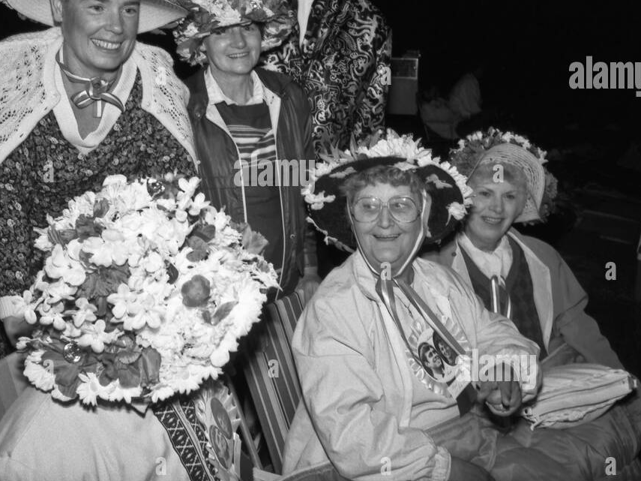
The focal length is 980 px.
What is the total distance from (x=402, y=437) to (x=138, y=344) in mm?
825

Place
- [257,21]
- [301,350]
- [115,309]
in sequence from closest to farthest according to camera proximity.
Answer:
[115,309] < [301,350] < [257,21]

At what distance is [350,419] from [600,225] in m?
3.47

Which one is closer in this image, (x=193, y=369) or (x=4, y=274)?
(x=193, y=369)

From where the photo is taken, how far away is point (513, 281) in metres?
3.68

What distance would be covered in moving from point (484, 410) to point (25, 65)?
6.17 ft

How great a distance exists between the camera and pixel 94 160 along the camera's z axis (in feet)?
10.4

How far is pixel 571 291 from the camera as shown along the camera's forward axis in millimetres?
3778

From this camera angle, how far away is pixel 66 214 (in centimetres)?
257

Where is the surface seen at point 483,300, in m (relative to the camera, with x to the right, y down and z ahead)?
(0.59, 0.22, 3.59)

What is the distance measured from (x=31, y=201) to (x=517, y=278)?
69.9 inches

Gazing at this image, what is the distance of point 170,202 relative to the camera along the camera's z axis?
8.57ft

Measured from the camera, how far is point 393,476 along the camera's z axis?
2.81 metres

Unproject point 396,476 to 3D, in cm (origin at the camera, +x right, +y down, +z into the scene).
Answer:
(21, 67, 282)

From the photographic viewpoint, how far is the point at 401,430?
289 cm

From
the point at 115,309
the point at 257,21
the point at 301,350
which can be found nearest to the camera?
the point at 115,309

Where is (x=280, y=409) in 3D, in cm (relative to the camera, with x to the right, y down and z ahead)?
(-14, 58, 336)

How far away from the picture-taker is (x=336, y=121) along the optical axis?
13.0 feet

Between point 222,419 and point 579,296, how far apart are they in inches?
60.6

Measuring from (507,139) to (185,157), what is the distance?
4.13 feet

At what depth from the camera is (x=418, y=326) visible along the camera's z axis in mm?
3126

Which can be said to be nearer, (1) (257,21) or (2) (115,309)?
(2) (115,309)
